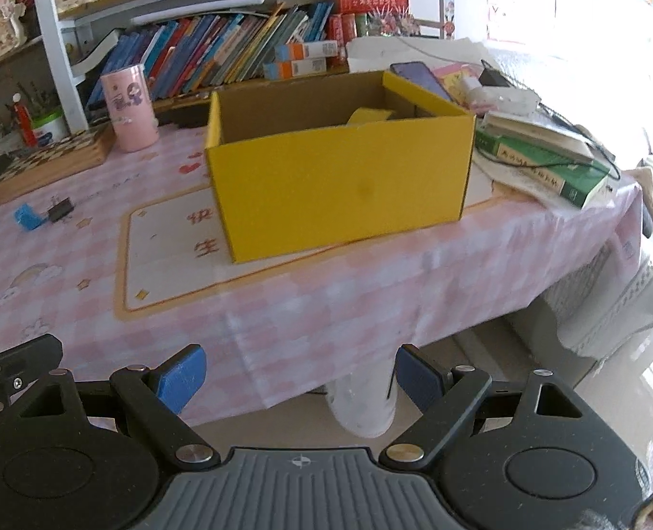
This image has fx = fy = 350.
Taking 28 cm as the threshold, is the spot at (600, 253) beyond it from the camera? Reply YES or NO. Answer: YES
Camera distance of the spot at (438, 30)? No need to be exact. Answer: 79 cm
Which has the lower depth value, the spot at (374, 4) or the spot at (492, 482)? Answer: the spot at (492, 482)
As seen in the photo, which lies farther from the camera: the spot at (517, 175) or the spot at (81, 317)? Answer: the spot at (517, 175)
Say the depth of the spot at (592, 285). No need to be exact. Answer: 63 cm
